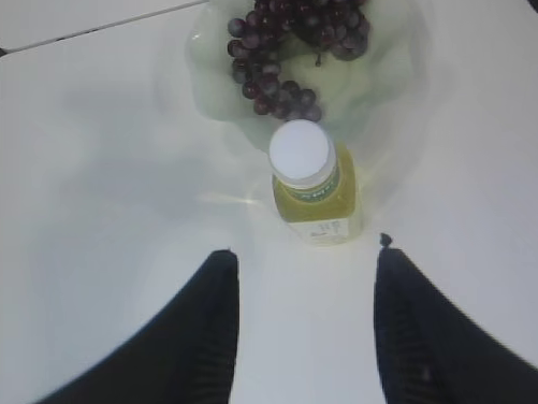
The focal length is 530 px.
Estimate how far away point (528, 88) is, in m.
0.517
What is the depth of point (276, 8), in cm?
50.1
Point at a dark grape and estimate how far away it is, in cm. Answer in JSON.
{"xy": [236, 26], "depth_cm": 52.0}
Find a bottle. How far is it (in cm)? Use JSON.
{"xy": [315, 187], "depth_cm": 33.1}
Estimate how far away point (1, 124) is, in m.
0.598
